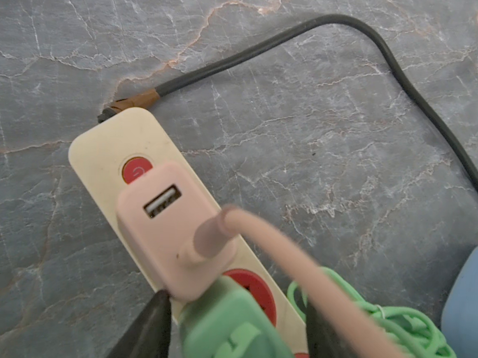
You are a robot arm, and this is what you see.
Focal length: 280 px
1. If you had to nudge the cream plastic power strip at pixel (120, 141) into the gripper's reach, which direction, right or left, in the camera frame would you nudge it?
right
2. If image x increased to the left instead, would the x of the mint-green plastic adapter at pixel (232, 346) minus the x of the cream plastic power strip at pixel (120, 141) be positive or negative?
negative
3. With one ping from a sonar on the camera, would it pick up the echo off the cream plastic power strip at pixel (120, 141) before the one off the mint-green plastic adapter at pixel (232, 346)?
no
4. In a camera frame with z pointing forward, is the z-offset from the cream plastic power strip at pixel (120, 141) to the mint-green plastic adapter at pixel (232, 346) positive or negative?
negative
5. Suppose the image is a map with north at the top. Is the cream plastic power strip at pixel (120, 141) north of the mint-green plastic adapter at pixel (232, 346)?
yes
